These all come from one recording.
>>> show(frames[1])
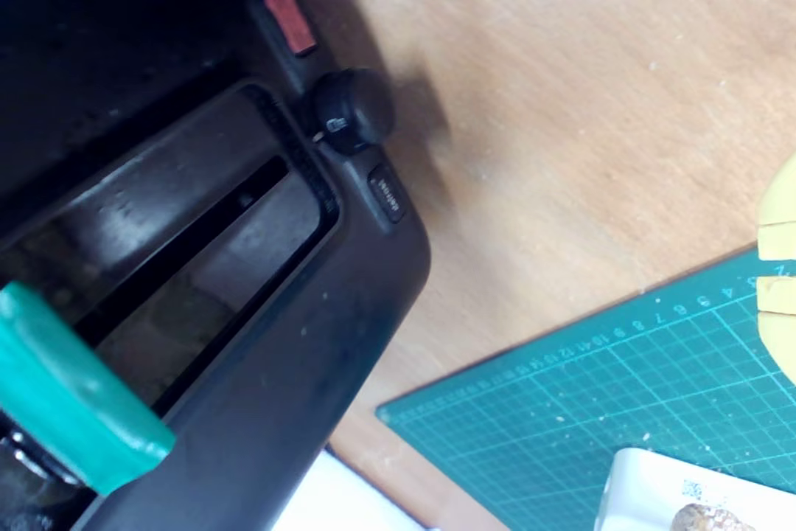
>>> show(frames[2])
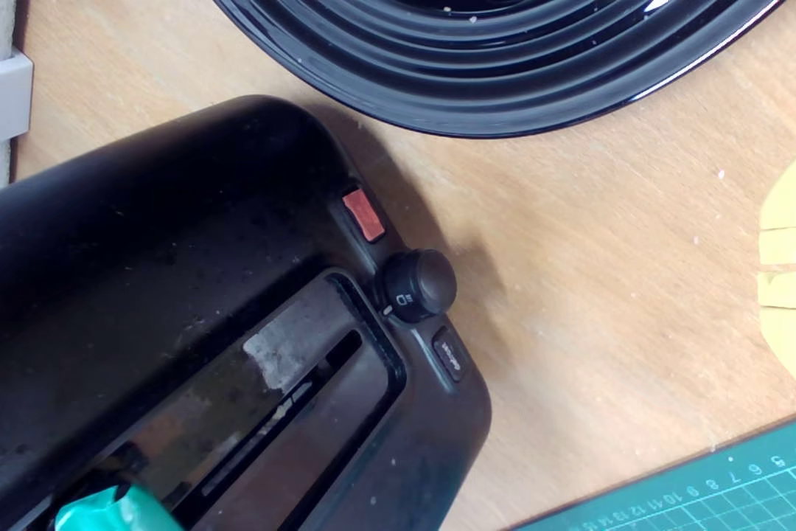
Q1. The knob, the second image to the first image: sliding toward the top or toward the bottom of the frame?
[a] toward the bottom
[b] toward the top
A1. b

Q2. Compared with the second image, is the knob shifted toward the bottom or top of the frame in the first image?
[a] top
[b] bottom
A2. a

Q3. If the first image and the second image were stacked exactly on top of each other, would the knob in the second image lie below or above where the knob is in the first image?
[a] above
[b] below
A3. b

